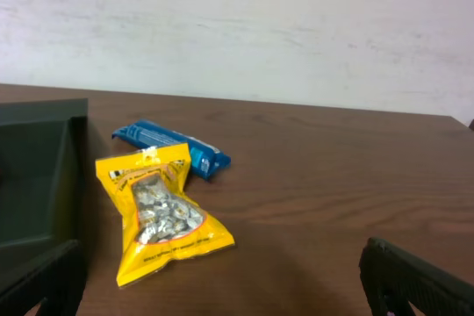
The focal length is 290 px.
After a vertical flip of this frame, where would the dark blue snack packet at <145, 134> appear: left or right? left
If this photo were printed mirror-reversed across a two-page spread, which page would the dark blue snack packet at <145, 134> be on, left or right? right
